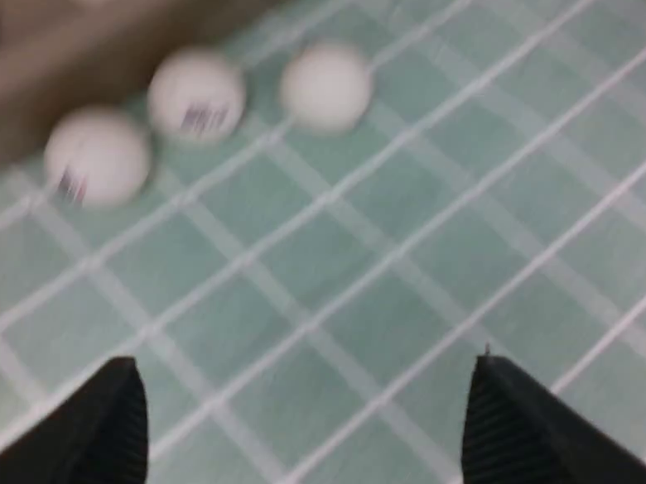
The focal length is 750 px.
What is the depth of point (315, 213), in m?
0.29
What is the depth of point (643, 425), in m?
0.26
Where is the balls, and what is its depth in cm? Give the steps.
Pixel: (196, 95)
Opposite edges: (150, 87), (245, 104)
Apparent span = sqrt((245 - 150)^2 + (104 - 87)^2) = 97 px
True span ≈ 3.9 cm
Depth = focal length * true span / apparent span = 750 * 3.9 / 97 = 30.2 cm
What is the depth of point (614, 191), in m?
0.29
